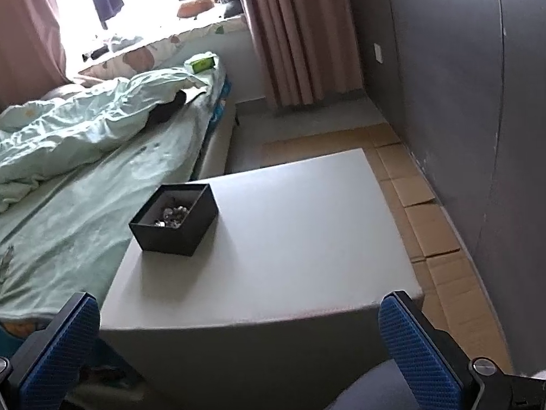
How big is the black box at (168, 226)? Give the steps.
Physical span: about 13.5 cm
Edge pixels: (153, 251), (195, 184)
Span in the image = sqrt((195 - 153)^2 + (251 - 184)^2) = 79 px
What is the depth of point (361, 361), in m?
0.402
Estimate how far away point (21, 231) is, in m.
0.741
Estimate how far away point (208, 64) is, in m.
1.563
